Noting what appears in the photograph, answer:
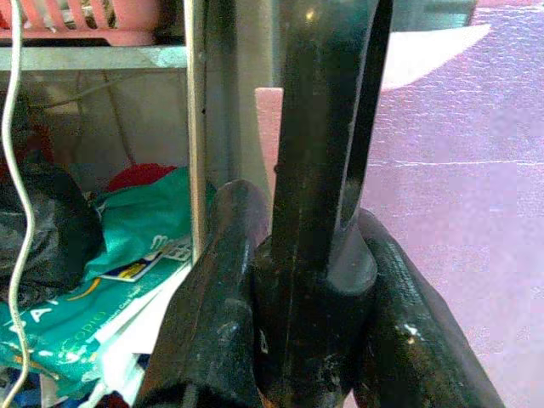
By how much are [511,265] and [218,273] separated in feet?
0.90

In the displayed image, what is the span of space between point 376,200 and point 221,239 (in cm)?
15.3

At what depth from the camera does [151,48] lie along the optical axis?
0.37 meters

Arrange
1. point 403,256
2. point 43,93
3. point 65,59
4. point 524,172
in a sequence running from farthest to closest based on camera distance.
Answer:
point 43,93 > point 65,59 > point 524,172 > point 403,256

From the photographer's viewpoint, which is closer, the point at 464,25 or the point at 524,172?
the point at 464,25

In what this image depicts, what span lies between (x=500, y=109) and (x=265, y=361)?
0.20m

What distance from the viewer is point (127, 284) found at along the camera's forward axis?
503 mm

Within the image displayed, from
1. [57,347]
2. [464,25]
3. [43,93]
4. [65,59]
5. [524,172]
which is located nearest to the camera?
[464,25]

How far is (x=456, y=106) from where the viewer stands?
0.19 m

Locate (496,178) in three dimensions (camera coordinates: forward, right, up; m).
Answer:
(0.217, 0.140, 0.016)

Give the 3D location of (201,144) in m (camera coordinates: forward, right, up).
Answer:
(0.421, -0.089, 0.072)

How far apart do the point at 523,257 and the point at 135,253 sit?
0.48 m

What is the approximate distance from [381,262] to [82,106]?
75.1cm

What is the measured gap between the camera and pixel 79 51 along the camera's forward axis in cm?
35.9

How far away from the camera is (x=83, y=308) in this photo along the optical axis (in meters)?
0.47

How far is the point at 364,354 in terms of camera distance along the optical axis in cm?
6.4

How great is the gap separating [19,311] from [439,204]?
0.52m

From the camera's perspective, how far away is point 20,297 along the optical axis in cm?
44.7

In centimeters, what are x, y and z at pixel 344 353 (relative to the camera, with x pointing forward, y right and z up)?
(6.2, 1.3, -2.7)

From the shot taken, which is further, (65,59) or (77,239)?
(77,239)

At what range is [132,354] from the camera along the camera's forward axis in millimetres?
440

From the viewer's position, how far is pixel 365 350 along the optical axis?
63 millimetres

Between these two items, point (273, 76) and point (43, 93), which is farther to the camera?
point (43, 93)
